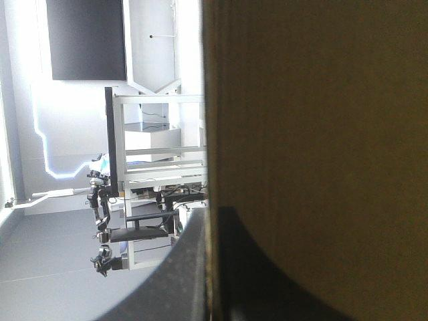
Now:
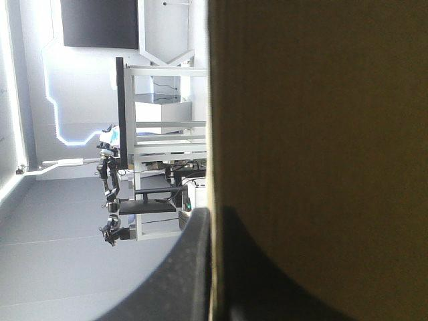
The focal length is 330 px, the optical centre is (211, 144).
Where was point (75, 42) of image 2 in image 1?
[63, 76]
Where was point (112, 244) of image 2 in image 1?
[104, 275]
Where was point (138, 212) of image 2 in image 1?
[130, 239]
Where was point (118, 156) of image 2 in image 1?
[108, 184]
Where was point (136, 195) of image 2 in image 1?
[127, 223]
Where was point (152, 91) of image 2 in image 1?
[141, 120]
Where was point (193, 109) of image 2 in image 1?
[182, 136]
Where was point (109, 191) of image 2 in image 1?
[100, 220]
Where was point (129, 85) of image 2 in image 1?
[118, 113]
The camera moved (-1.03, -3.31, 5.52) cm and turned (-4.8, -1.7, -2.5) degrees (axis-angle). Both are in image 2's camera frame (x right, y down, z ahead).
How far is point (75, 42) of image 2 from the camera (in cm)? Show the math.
Match in image 1: (63, 76)
Lens distortion: small
Corrected for the turn = (63, 76) rotated by (4.8, 1.7, 2.5) degrees = (75, 41)
Shift in y = 41 - 42 = -1 px, too small to triangulate
Depth ≈ 460.7 cm
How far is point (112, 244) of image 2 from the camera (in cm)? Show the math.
Match in image 1: (104, 275)
Lens distortion: small
Corrected for the turn = (104, 275) rotated by (4.8, 1.7, 2.5) degrees = (113, 239)
Shift in y = 239 - 244 = -5 px, too small to triangulate
Depth ≈ 270.0 cm
